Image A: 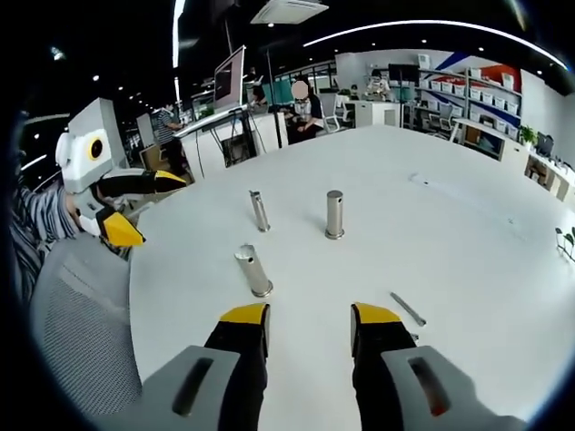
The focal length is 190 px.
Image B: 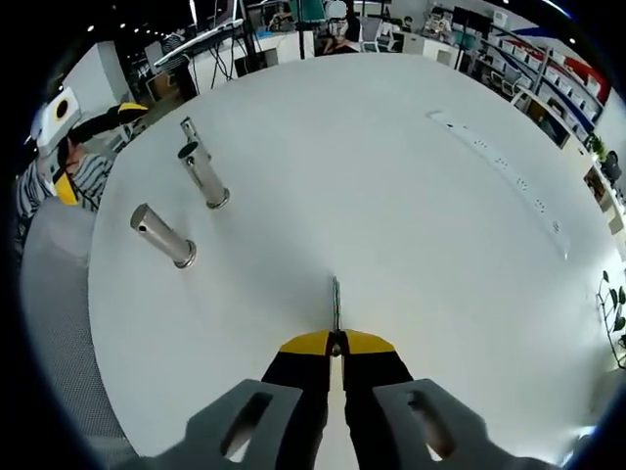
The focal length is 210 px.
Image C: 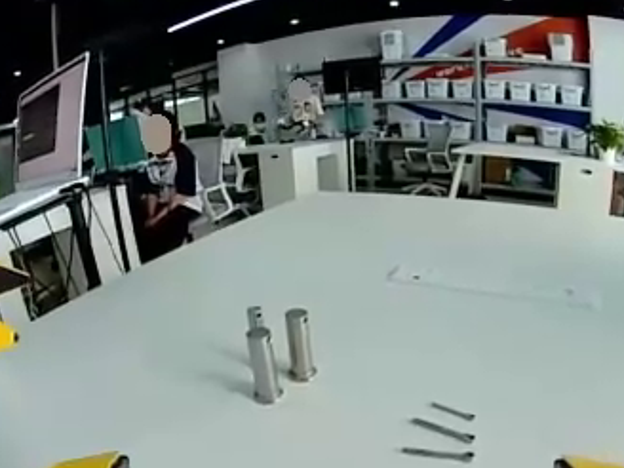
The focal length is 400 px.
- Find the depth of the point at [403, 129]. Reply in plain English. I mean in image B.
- The distance from the camera to the point at [403, 129] is 22.8 cm.
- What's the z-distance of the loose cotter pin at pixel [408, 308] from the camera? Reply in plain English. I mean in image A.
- In camera coordinates, the loose cotter pin at pixel [408, 308] has a depth of 14.9 cm.
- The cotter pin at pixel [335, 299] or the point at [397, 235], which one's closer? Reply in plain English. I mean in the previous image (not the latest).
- Comparing how far the point at [397, 235] and the cotter pin at pixel [335, 299] are from the camera, the nearer is the cotter pin at pixel [335, 299].
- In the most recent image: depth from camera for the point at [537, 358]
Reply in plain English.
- The point at [537, 358] appears at a camera distance of 34.1 cm.
